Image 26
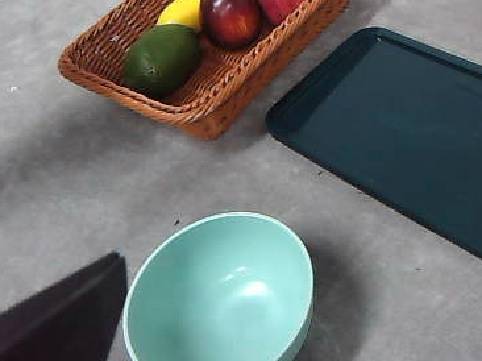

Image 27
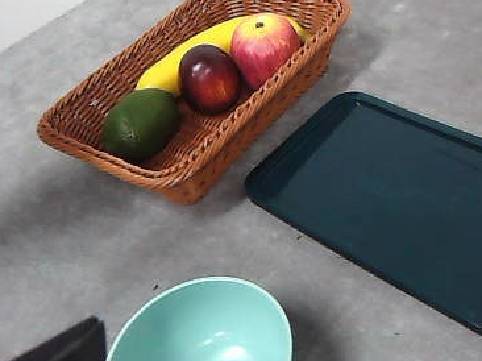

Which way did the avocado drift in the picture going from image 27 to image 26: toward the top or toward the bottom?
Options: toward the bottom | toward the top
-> toward the top
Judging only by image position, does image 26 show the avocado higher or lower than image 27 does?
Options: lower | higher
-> higher
